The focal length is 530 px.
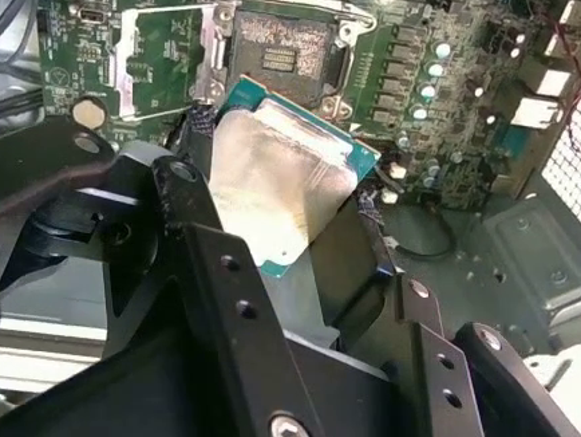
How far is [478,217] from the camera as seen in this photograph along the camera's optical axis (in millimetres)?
383

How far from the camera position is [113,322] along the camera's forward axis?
0.101 m

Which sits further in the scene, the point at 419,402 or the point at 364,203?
the point at 364,203

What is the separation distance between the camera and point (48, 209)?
9.5 centimetres

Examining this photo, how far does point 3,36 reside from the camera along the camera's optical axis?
308mm

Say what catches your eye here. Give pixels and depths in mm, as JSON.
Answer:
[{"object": "cpu", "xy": [273, 177], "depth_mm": 145}]

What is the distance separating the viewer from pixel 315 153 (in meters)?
0.142

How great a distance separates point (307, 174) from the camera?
14.5cm

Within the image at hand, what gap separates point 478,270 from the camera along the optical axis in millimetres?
331

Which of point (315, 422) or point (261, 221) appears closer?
point (315, 422)

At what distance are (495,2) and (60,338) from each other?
289mm

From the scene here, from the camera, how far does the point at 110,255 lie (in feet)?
0.343

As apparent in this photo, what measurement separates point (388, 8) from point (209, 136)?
0.211 m

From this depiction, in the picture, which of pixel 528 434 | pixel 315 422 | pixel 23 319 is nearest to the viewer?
pixel 315 422

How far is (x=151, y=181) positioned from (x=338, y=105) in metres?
0.239

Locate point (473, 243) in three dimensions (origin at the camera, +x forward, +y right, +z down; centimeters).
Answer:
(34.4, 11.3, 1.5)

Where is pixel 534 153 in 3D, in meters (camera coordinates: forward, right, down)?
(0.338, 0.148, -0.040)

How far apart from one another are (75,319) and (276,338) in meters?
0.188
